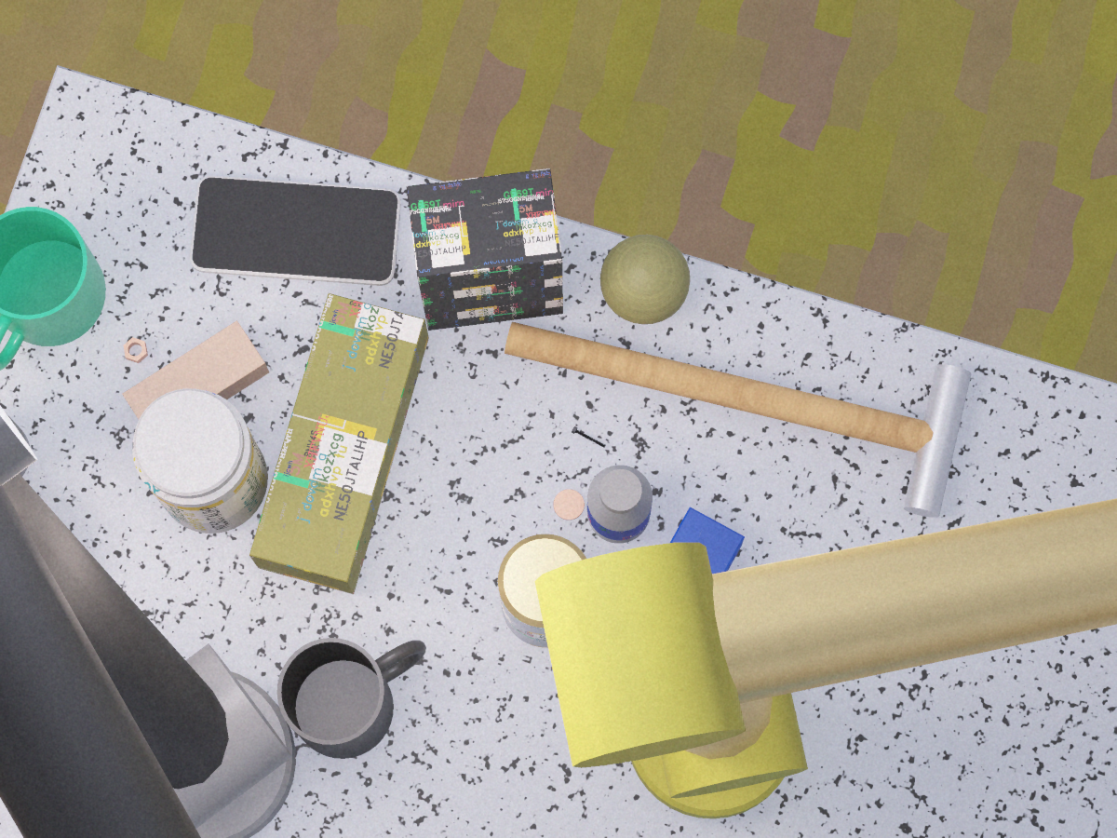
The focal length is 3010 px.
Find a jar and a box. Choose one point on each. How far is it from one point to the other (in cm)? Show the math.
Jar: pixel (200, 460), depth ≈ 207.8 cm
Box: pixel (340, 443), depth ≈ 216.8 cm
Offset across the image ≈ 9.1 cm
Depth offset = 216.8 − 207.8 = 9.0 cm
Straight-line distance = √(offset across the image² + depth offset²) = √(9.1² + 9.0²) = 12.8 cm
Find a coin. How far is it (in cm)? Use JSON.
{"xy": [569, 504], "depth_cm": 222.3}
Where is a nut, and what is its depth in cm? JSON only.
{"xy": [130, 344], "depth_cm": 224.4}
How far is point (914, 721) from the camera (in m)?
2.192
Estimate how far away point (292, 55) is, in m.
3.057
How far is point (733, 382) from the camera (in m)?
2.217
